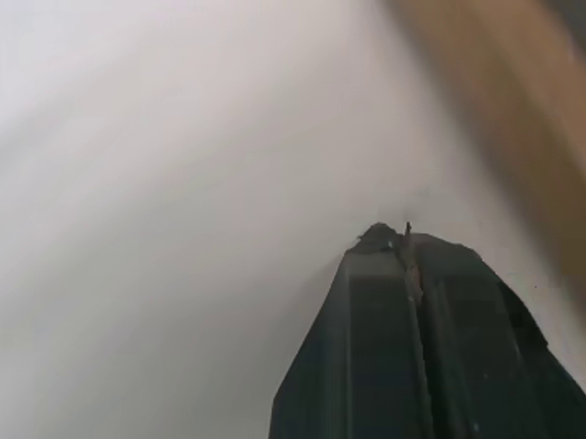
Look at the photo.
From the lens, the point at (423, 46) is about 11 cm away.
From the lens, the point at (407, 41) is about 11 cm away.
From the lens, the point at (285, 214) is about 10 cm away.
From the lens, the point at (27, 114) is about 10 cm away.
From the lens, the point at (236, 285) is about 10 cm away.
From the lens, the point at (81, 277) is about 10 cm away.
